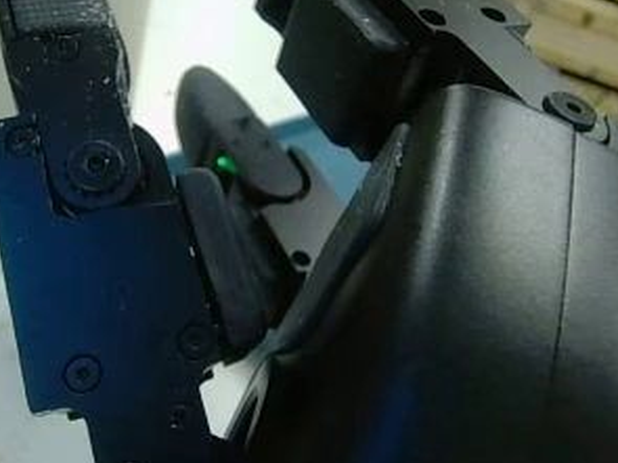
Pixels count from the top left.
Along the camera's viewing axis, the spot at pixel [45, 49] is 8 centimetres out.
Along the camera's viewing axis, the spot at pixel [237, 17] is 55 centimetres out.
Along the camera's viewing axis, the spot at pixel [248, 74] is 45 centimetres out.
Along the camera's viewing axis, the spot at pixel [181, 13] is 51 centimetres out.
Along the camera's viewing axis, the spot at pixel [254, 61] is 47 centimetres out.
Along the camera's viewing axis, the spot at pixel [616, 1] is 302 centimetres out.
